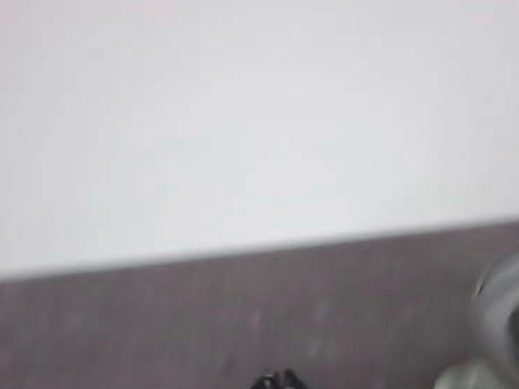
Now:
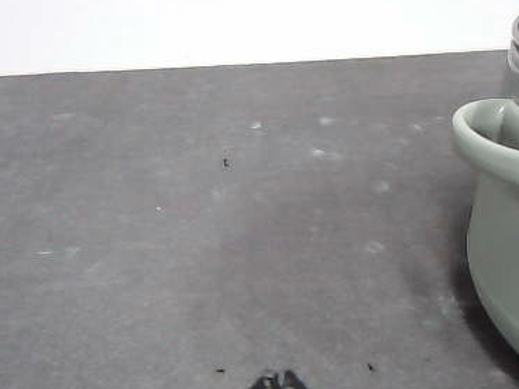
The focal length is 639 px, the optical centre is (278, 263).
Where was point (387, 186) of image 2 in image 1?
[380, 387]
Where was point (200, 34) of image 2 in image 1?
[198, 228]
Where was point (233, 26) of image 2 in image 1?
[227, 219]
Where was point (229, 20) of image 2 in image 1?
[223, 214]
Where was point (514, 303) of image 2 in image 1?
out of view
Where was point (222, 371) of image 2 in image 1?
out of view
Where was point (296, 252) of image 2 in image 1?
out of view
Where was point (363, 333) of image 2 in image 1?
out of view
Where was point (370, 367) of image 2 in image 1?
out of view
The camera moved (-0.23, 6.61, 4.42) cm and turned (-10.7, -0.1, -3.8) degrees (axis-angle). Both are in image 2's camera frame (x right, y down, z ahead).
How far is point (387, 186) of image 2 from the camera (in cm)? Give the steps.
In image 1: (380, 387)
Lens distortion: small
Without the rotation = (380, 387) rotated by (10.7, 0.1, 3.8) degrees = (375, 273)
Disparity in y = 273 - 186 = 87 px
Pixels from centre = 273 - 263 = 10 px
Depth = (focal length × move down - pixels from centre × move ahead) / disparity = (639 × 6.61 - 10 × 4.42) / 87 = (4223.79 - 44.2) / 87 = 4179.59 / 87 = 48.0 cm
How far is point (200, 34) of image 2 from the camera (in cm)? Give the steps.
In image 1: (198, 228)
Lens distortion: small
Without the rotation = (198, 228) rotated by (10.7, 0.1, 3.8) degrees = (203, 100)
Disparity in y = 100 - 34 = 66 px
Pixels from centre = 100 - 263 = -163 px
Depth = (focal length × move down - pixels from centre × move ahead) / disparity = (639 × 6.61 - (-163) × 4.42) / 66 = (4223.79 - (-720.46)) / 66 = 4944.25 / 66 = 74.9 cm
